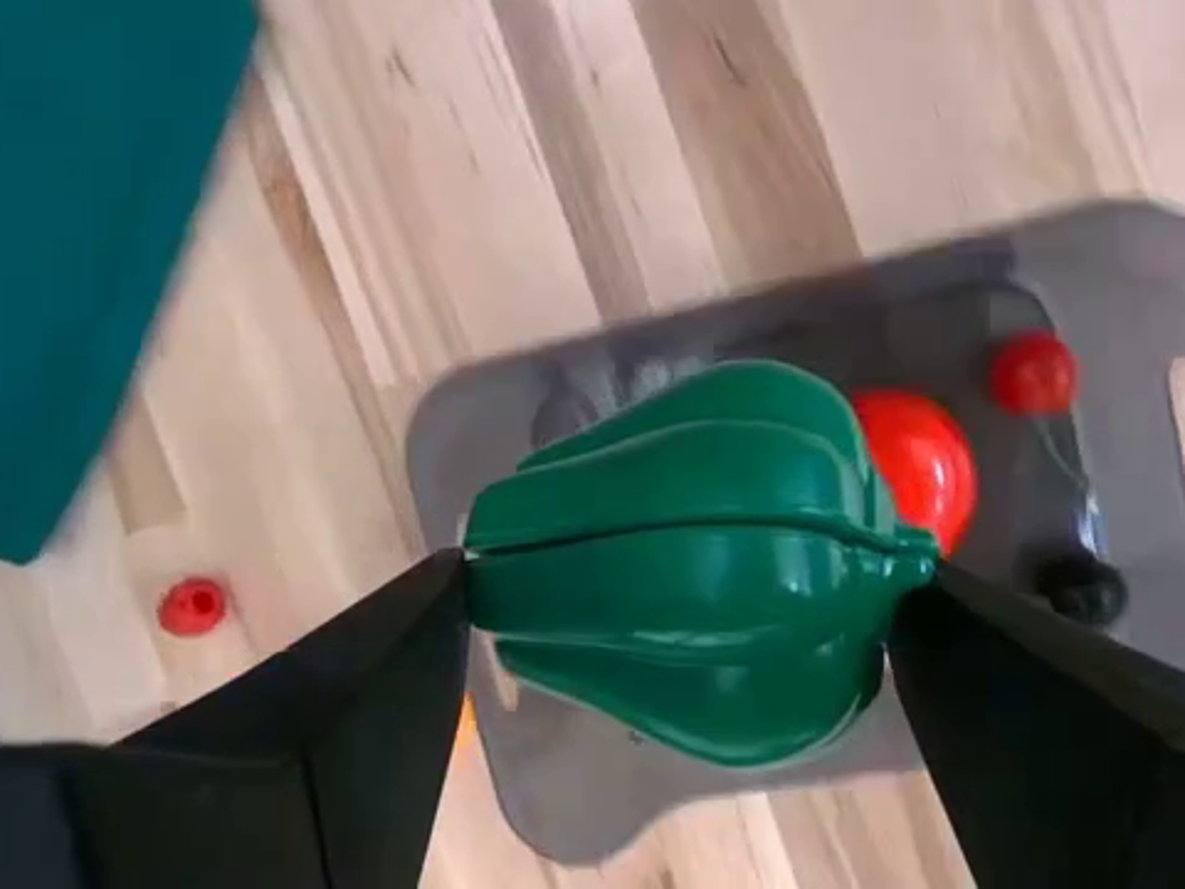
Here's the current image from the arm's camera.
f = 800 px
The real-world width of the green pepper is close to 49 mm.
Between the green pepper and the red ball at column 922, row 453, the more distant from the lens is the red ball.
